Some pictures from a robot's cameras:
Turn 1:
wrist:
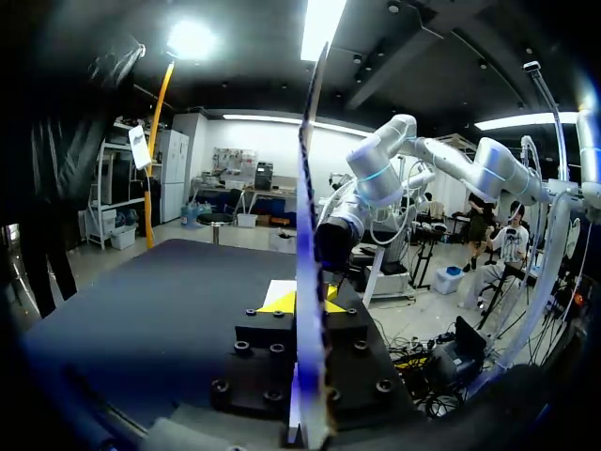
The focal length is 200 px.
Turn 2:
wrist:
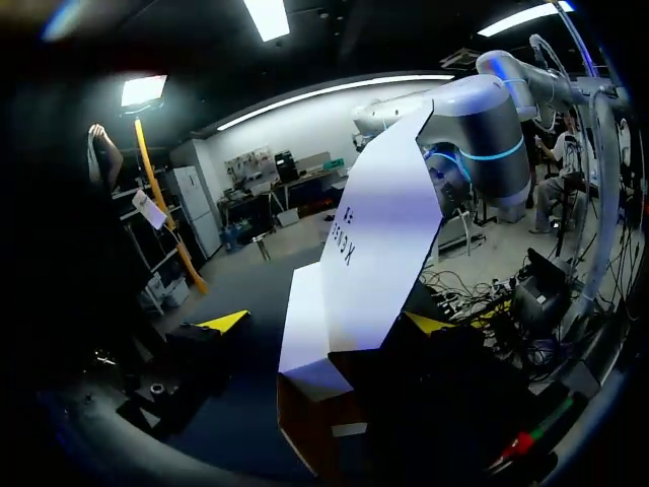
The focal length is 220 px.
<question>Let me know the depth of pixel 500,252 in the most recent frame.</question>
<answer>That's 1.40 meters.</answer>
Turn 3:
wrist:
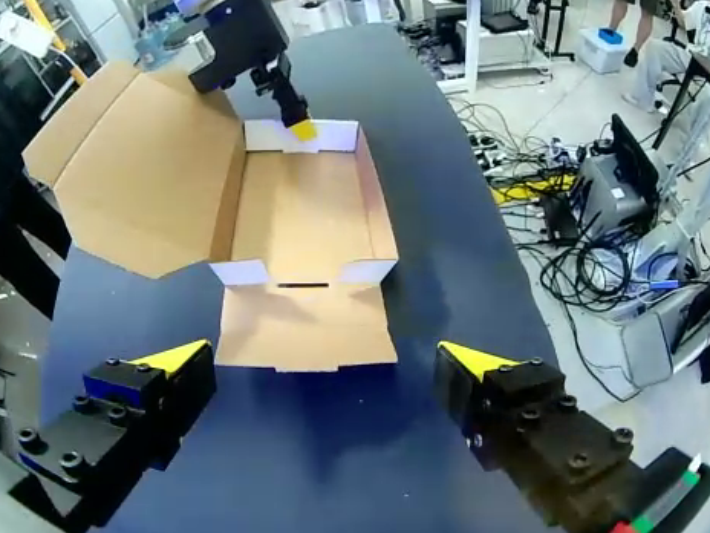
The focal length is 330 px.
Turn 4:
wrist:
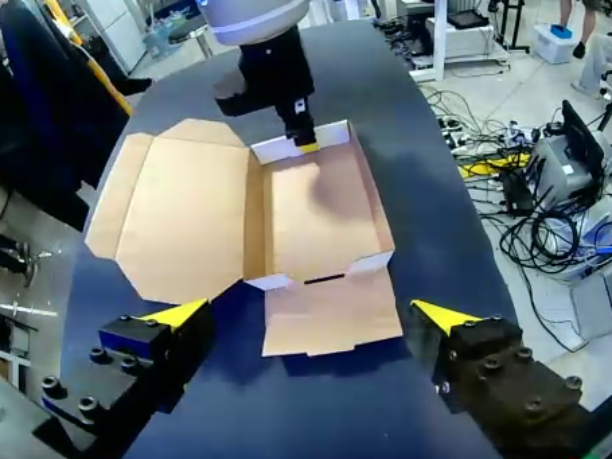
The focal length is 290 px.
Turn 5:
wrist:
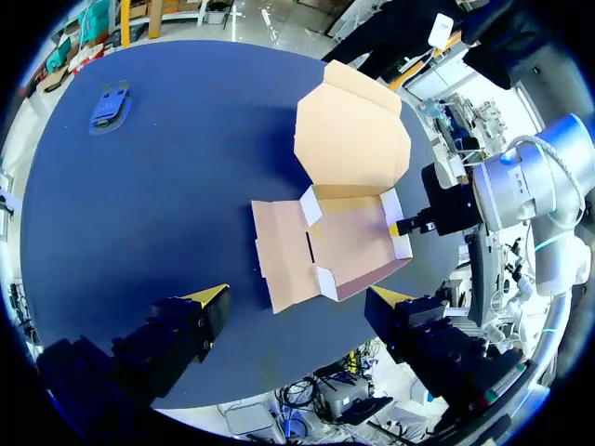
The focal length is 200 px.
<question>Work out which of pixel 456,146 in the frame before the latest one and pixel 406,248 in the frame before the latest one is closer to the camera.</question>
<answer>I'd say pixel 406,248 in the frame before the latest one.</answer>
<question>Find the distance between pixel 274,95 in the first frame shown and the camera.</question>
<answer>It's roughly 4.16 meters from the lens.</answer>
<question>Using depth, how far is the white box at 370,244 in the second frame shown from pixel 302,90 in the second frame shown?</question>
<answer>Roughly 4.92 meters in a straight line.</answer>
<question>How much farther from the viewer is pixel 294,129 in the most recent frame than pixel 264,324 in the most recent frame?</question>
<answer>Depth difference is 0.09 meters.</answer>
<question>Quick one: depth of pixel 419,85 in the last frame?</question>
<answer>About 2.67 meters.</answer>
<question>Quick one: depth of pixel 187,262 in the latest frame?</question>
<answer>About 0.20 meters.</answer>
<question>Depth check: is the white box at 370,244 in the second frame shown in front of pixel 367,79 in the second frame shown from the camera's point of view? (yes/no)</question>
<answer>yes</answer>
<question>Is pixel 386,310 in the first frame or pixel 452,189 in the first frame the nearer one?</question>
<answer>It's pixel 386,310 in the first frame.</answer>
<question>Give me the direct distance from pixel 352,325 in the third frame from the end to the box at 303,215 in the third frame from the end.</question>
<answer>Straight line: 0.13 meters.</answer>
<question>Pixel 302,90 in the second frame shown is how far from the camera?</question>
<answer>It's roughly 3.83 meters from the lens.</answer>
